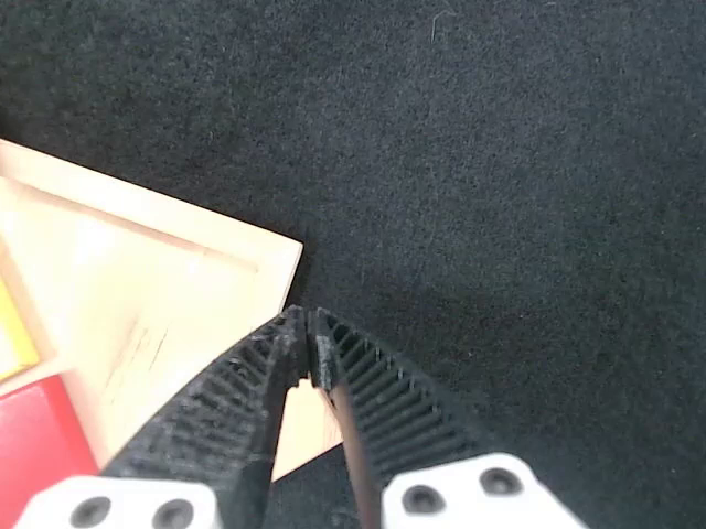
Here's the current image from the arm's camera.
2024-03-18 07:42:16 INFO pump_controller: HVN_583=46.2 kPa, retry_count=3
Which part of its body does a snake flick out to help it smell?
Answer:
A snake flicks out its tongue to help it smell.
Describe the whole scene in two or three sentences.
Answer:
A pale wooden tray-like object lies on a dark, felt-like surface, with a red piece and a yellow piece partly visible at the left edge. Two black ridged gripper fingers with white mounts reach in from the bottom, their tips together over the tray's edge. The rest of the dark surface is mostly empty.
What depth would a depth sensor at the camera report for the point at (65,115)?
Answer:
around 154 mm
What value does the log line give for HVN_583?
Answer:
46.2 kPa
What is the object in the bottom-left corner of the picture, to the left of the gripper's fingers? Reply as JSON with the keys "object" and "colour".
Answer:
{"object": "smooth flat-sided piece, partly out of view", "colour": "red"}
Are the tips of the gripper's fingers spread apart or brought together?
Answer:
The fingertips are brought together.
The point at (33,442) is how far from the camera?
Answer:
around 141 mm
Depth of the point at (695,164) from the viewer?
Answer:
around 157 mm
